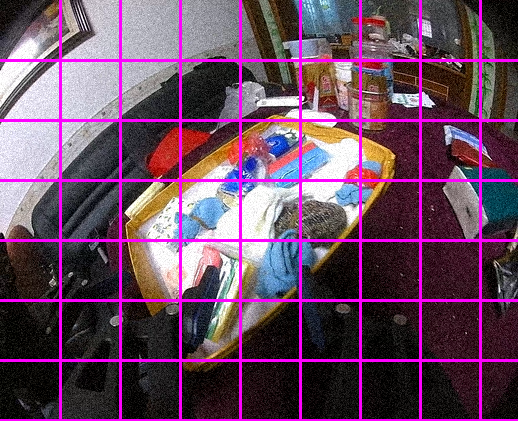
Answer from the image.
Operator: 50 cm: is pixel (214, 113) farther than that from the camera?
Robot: Yes.
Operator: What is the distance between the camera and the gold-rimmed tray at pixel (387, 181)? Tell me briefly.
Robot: The depth is 19.3 cm.
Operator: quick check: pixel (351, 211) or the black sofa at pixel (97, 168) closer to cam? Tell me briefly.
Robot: Should be pixel (351, 211).
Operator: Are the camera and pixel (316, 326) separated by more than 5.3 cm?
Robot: Yes.
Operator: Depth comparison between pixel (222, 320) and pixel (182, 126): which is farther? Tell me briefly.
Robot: Pixel (182, 126) is farther.
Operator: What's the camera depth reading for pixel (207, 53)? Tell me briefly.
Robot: 111.3 cm from the camera.
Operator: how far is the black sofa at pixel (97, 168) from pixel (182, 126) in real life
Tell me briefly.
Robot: About 56.3 cm.
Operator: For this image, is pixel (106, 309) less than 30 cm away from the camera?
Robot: No.
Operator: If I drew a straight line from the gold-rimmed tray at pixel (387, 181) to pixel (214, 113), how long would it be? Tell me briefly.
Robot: Looks like 117.4 cm.
